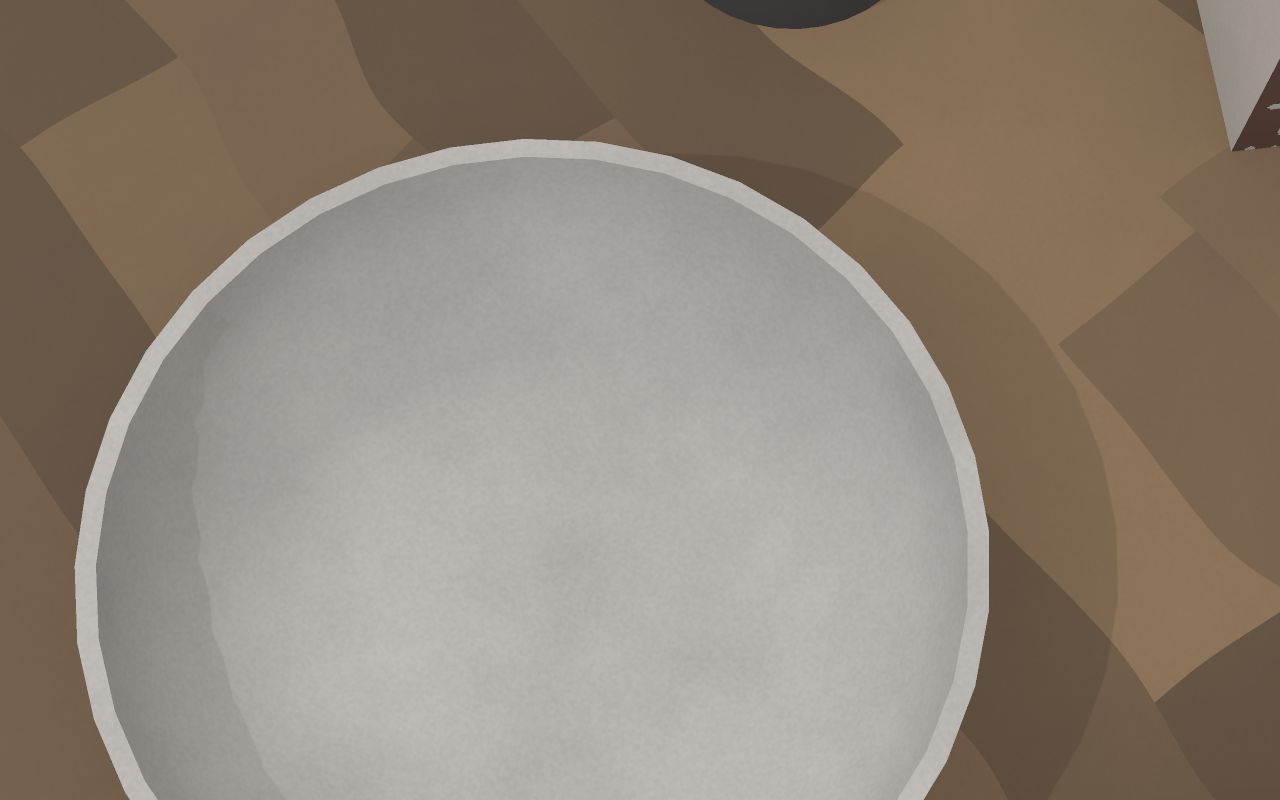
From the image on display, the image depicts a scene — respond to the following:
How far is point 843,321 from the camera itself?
0.327m

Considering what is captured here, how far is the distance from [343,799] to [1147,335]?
0.147 metres

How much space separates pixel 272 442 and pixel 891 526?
95mm

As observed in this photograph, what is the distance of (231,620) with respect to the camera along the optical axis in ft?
1.075

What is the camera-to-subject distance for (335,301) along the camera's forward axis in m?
0.337

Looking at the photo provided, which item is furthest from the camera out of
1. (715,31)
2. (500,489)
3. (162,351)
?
(715,31)

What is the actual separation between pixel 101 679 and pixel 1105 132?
18.5cm

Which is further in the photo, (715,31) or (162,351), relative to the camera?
(715,31)

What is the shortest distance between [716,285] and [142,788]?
0.114m

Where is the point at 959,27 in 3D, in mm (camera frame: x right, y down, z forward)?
(54, -63, 373)

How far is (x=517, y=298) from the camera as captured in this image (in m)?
0.344

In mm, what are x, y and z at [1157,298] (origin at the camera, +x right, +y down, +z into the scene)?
(84, -16, 355)

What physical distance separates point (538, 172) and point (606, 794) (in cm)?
9.4

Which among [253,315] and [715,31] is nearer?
[253,315]

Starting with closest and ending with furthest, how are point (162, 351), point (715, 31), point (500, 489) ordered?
point (162, 351) → point (500, 489) → point (715, 31)

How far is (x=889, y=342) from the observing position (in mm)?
320

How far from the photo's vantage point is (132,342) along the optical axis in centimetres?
35.5

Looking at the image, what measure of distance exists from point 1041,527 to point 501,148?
0.336ft

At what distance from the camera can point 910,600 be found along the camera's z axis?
31.9 cm

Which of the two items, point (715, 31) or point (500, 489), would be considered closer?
point (500, 489)

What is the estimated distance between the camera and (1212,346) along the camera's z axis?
35.2cm

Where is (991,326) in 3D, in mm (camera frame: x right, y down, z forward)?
(57, -12, 354)

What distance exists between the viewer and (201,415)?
0.328 metres
